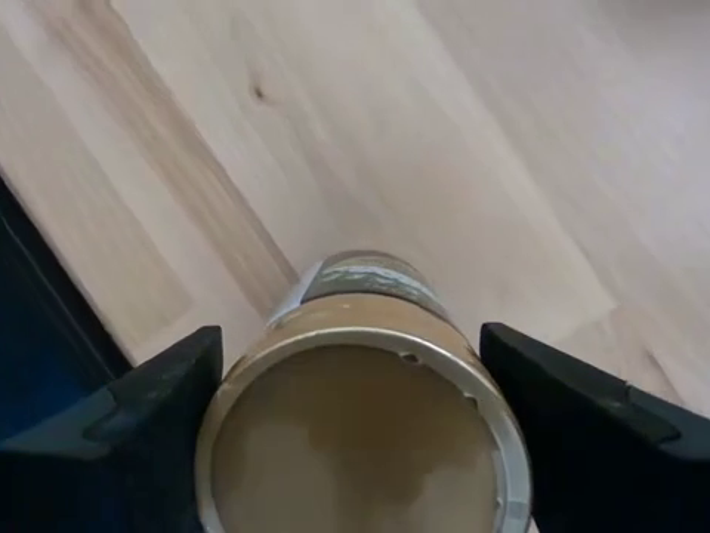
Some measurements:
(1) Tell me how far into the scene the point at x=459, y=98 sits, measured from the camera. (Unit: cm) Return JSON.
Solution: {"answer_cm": 17.6}
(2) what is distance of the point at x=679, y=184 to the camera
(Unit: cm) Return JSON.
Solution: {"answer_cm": 17.2}
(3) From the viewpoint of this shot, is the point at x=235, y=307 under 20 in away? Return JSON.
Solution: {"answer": true}
